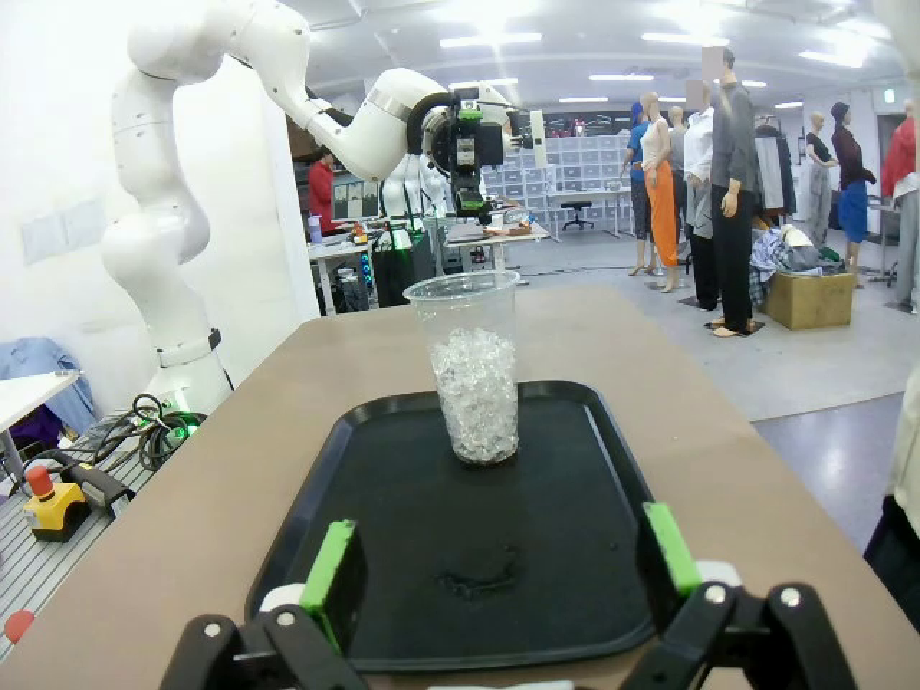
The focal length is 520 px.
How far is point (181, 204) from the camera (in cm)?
77.7
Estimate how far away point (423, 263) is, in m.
3.112
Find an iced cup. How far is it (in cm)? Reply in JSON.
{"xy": [469, 368], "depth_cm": 38.0}
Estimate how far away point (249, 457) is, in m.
0.483
